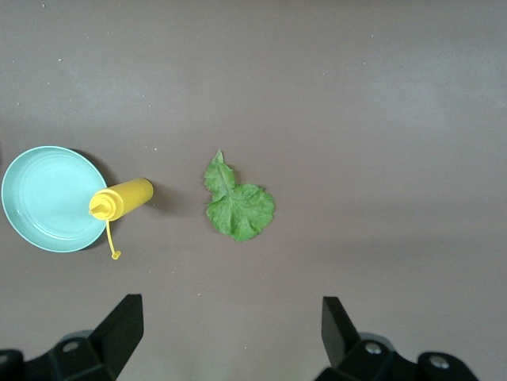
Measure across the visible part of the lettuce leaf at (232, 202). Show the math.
Real span ≈ 14.6 cm
Endpoints: (203, 177), (262, 228)
Span in the image = √((262 - 203)² + (228 - 177)²) = 78 px
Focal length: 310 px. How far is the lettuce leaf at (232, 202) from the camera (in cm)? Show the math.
Distance from the camera = focal length · real span / span in the image = 310 · 14.6 / 78 = 58.0 cm
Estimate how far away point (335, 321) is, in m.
0.12
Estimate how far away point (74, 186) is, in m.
0.57
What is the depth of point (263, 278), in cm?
60.3
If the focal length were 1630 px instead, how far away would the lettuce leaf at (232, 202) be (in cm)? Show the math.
Distance from the camera = focal length · real span / span in the image = 1630 · 14.6 / 78 = 305.1 cm
